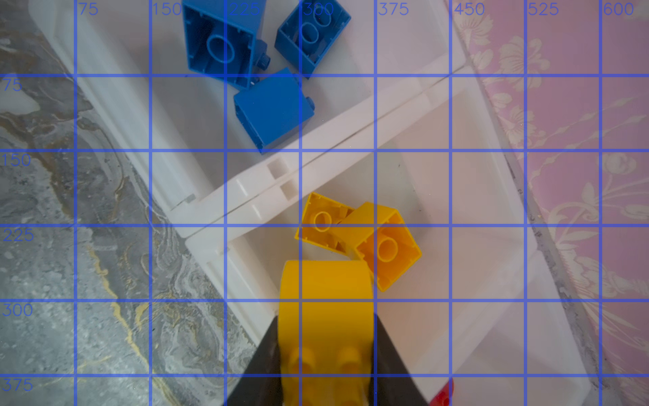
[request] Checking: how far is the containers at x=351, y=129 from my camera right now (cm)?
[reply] 10.6
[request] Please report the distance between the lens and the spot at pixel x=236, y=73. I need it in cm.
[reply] 12.5
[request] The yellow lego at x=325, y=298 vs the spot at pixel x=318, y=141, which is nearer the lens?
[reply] yellow lego at x=325, y=298
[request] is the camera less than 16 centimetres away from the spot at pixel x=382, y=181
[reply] no
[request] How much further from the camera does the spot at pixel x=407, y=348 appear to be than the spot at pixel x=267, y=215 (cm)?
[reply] 3.5
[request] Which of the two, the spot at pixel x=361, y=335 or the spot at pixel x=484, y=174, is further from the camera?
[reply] spot at pixel x=484, y=174
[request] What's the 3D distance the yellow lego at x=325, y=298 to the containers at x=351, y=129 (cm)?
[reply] 6.9
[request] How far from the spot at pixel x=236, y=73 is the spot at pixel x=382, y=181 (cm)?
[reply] 13.2
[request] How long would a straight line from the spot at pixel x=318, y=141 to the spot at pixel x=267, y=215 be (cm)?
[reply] 3.7
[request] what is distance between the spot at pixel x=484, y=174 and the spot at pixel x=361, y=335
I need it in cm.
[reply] 12.7
